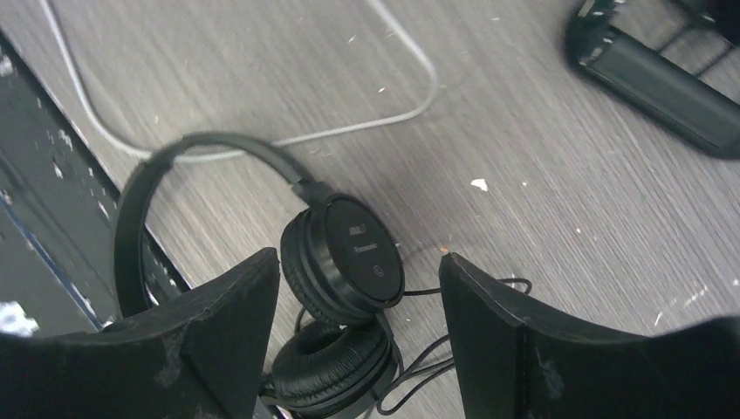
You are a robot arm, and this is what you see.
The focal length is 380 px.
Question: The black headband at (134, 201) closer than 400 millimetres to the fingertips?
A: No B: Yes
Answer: B

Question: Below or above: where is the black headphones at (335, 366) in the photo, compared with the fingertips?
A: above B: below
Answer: B

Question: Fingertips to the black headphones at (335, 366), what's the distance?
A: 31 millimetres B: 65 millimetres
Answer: B

